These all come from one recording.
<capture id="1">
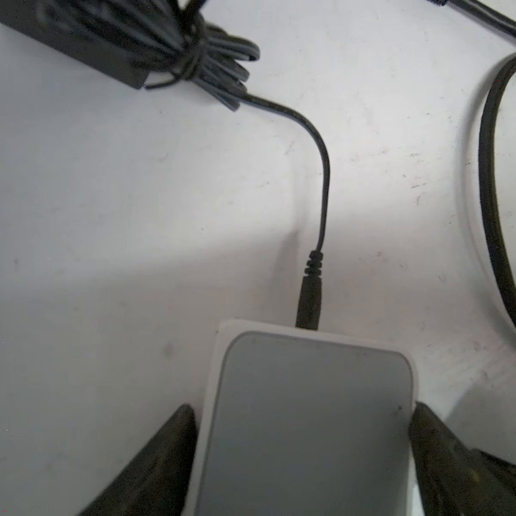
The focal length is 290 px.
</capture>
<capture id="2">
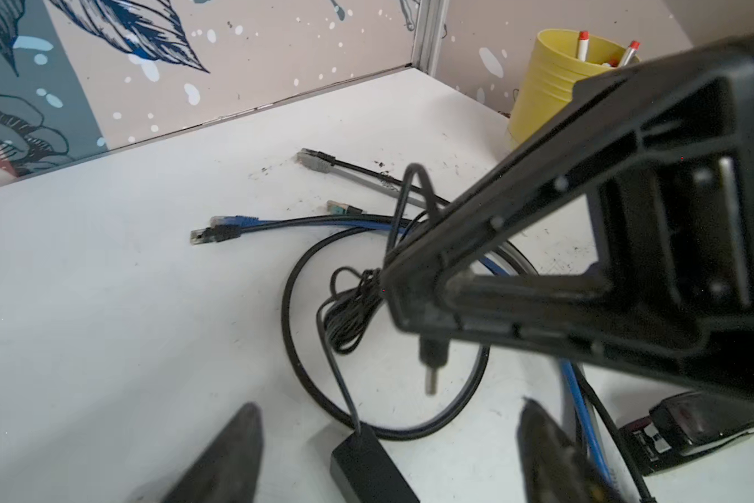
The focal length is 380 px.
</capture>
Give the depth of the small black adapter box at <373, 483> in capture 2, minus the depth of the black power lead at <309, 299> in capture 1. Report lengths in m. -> 0.099 metres
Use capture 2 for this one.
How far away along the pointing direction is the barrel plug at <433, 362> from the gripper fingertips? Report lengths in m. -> 0.009 metres
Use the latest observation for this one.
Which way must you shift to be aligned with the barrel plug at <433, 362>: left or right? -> right
